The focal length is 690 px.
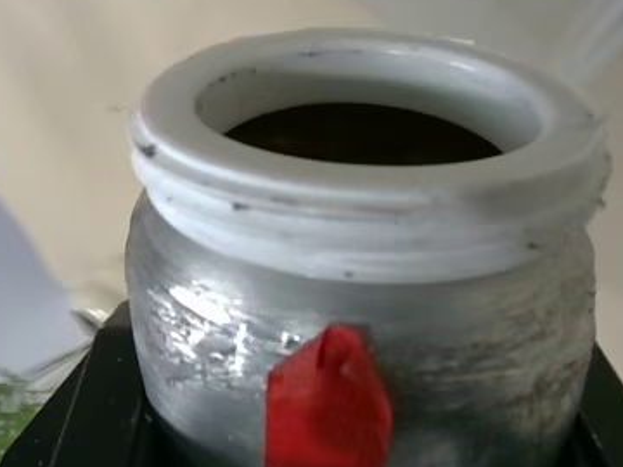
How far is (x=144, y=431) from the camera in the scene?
0.208ft

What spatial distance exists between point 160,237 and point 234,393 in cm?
1.5

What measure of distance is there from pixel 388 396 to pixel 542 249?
1.7cm

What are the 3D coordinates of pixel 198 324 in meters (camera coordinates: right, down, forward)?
(-0.010, 0.008, 0.058)

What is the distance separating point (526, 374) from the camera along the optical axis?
0.057m

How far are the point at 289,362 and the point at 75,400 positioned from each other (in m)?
0.025

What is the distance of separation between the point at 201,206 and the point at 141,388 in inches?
0.87

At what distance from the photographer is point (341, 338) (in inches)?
2.11

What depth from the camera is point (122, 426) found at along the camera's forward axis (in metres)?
0.062

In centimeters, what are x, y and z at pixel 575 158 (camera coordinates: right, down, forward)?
(2.1, -0.6, 5.6)

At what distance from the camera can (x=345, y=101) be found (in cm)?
7.1

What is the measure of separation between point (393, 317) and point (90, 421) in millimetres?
31

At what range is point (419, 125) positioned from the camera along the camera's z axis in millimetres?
71

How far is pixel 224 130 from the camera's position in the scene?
67mm

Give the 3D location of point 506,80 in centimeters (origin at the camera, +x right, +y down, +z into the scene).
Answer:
(1.8, -1.4, 6.5)

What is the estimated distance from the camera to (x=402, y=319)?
0.054 m

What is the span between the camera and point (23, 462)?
6.0cm
